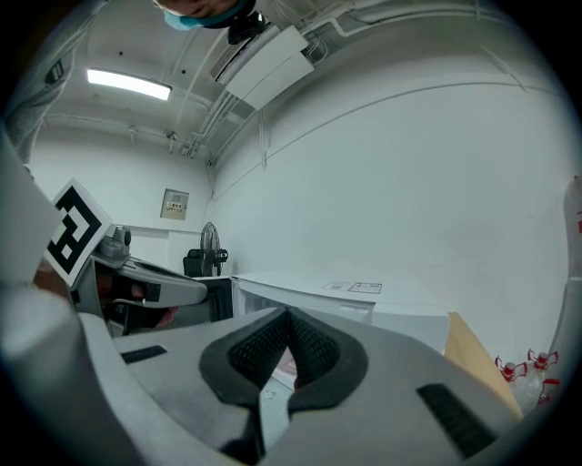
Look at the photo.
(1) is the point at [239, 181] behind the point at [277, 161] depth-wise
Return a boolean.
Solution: true
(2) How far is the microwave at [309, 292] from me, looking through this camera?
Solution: 0.20 m
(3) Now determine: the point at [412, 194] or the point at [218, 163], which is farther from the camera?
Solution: the point at [218, 163]
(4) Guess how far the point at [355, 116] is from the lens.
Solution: 0.78 m
